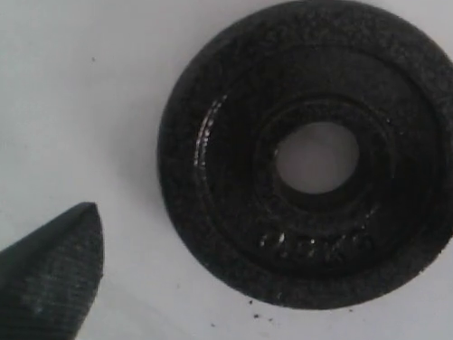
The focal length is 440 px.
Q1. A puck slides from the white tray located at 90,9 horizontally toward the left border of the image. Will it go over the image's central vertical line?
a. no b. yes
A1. a.

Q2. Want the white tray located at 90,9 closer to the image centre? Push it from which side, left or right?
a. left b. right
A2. a.

